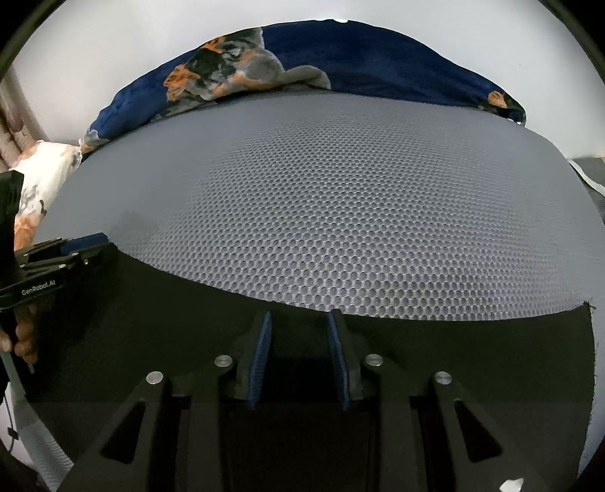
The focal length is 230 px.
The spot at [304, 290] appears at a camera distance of 13.9 centimetres.
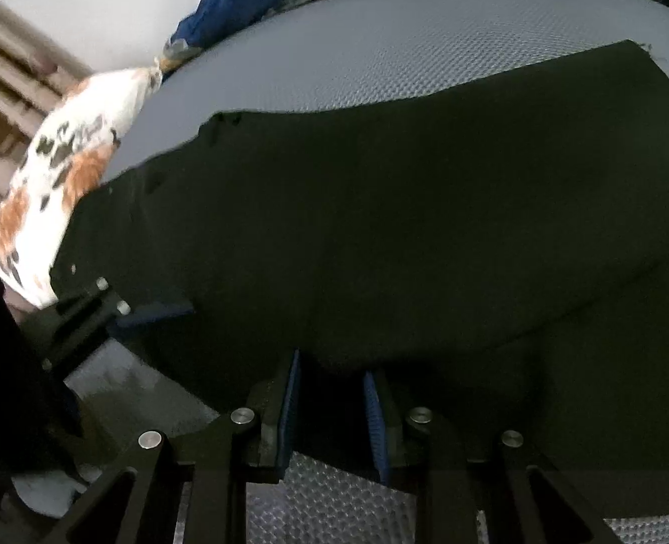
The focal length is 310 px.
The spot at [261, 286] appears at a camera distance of 15.8 centimetres.
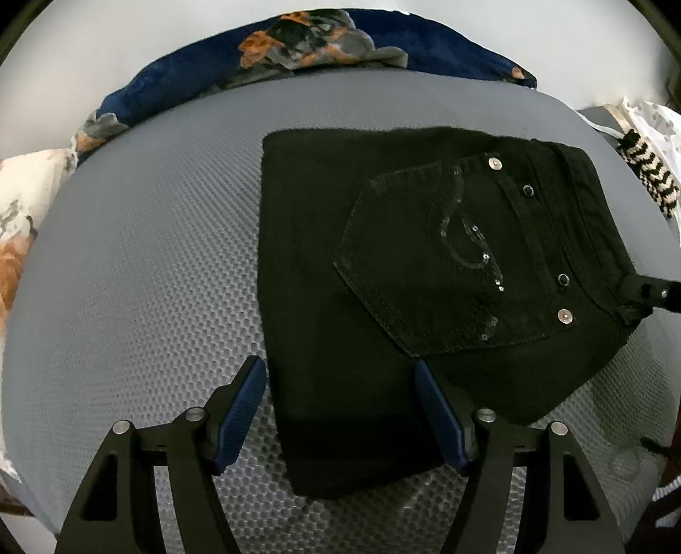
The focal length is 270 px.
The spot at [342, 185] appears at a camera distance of 15.8 centimetres.
